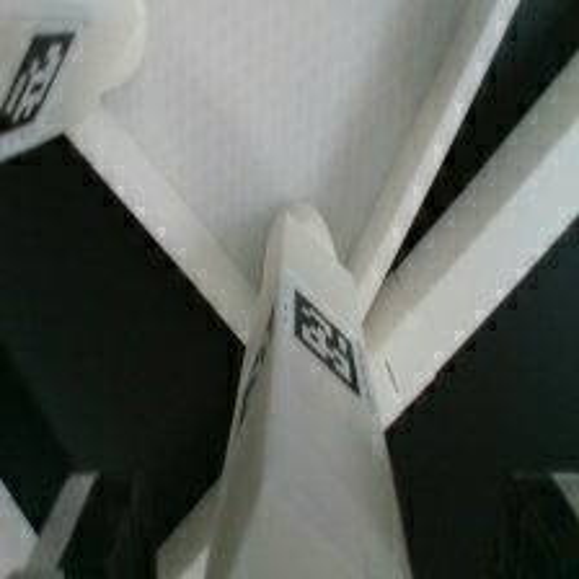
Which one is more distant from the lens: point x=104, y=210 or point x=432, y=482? point x=432, y=482
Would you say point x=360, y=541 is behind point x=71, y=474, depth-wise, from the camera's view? no
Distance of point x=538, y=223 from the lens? about 165 millimeters
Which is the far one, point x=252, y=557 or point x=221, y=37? point x=221, y=37
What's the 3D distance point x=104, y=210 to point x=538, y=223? about 187 millimeters
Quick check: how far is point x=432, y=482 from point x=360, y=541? about 166 millimeters
